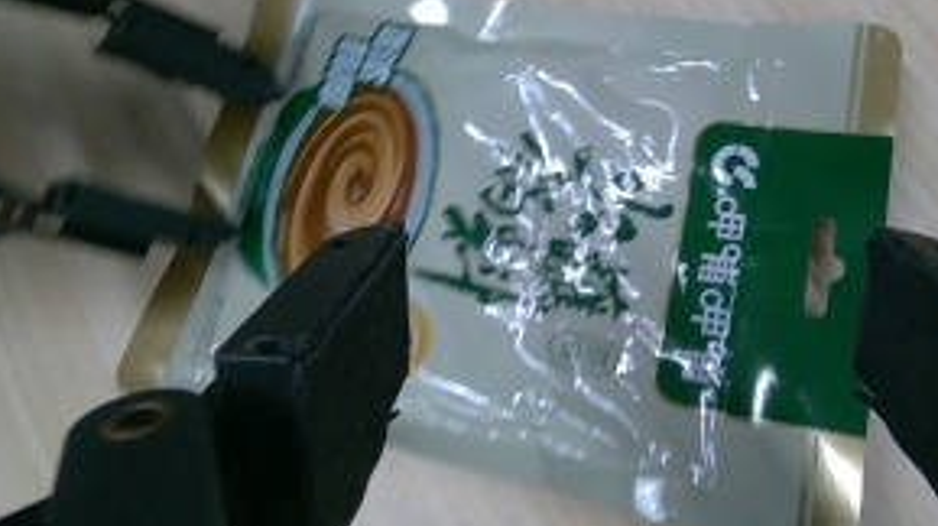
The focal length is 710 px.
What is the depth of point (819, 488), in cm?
15.6
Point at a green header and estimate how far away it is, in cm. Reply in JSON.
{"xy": [777, 271], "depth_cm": 17.2}
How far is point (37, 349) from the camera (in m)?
0.199
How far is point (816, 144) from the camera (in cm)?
18.0
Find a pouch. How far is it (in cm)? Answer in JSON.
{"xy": [559, 248], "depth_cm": 18.1}
